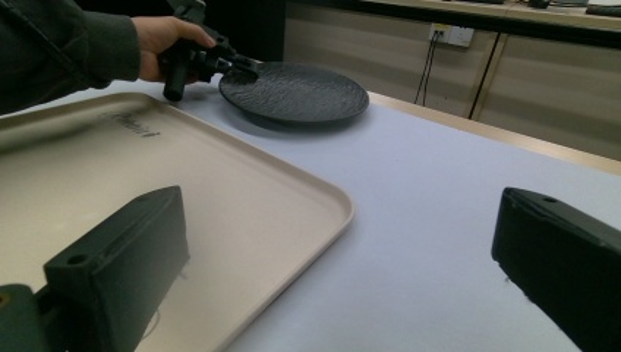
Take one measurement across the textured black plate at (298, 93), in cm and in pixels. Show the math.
Actual size ≈ 21.2 cm
Opposite edges: (219, 87), (368, 98)
Apparent size = sqrt((368 - 219)^2 + (98 - 87)^2) = 149 px
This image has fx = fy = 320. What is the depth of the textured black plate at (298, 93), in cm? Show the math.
Depth = focal length * actual size / apparent size = 320 * 21.2 / 149 = 45.5 cm
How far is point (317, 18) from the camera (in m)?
1.683
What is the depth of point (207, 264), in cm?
21.9
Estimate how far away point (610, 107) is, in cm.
118.1
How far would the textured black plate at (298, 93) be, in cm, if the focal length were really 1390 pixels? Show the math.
Depth = focal length * actual size / apparent size = 1390 * 21.2 / 149 = 197.8 cm
